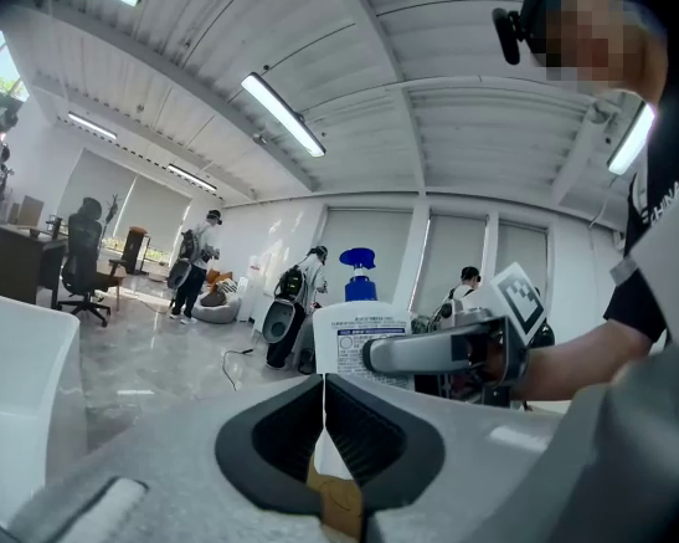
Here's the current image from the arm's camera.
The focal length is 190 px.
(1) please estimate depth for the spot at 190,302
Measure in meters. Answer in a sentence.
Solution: In camera coordinates, the spot at 190,302 has a depth of 2.25 m.
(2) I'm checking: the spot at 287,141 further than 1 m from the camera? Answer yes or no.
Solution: yes
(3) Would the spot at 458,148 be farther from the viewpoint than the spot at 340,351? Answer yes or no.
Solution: yes
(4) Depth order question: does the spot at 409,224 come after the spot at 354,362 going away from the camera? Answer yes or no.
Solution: yes
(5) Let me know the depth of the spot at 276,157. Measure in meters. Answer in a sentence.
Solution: From where the picture was taken, the spot at 276,157 is about 2.51 m away.
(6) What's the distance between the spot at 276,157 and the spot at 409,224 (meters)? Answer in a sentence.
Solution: Going straight from the spot at 276,157 to the spot at 409,224 covers 2.25 m.
